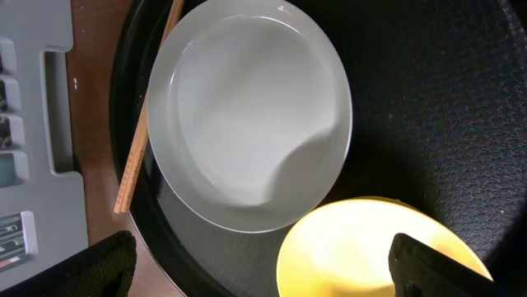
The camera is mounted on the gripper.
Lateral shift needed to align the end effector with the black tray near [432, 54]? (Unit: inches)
4.2 to the right
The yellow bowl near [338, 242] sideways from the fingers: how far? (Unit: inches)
2.3 to the right
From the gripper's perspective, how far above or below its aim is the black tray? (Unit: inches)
2.2 up
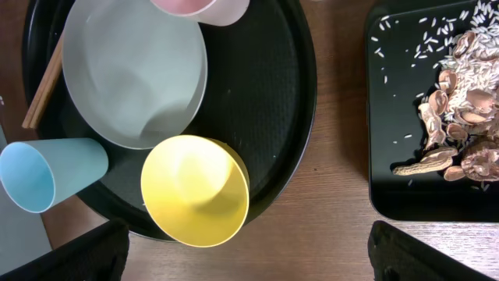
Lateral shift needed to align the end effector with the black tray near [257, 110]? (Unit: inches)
0.4 to the right
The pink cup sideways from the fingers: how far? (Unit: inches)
0.9 to the left
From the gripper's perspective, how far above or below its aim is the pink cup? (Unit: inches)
3.2 up
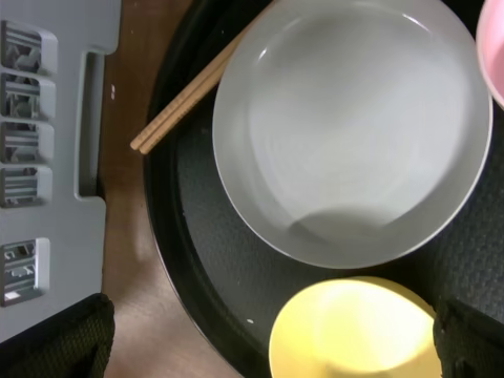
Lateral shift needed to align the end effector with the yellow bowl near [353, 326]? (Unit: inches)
2.2 to the right
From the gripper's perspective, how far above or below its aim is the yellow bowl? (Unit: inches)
4.6 down
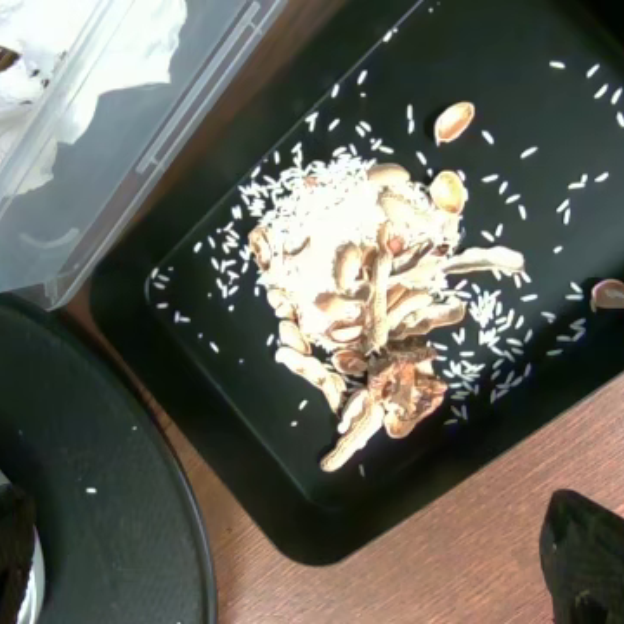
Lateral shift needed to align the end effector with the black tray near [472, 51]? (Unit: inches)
3.3 to the right
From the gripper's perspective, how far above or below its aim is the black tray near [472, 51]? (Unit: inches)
2.9 up
